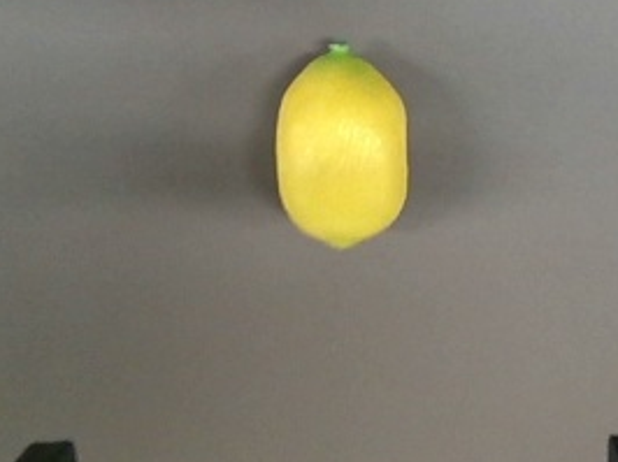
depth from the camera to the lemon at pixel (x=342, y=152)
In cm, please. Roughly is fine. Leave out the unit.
38
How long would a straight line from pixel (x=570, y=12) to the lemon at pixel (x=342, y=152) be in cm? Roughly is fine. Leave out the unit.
13
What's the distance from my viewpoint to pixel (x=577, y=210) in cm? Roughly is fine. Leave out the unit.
44
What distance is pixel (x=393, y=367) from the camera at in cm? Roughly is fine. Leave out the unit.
49
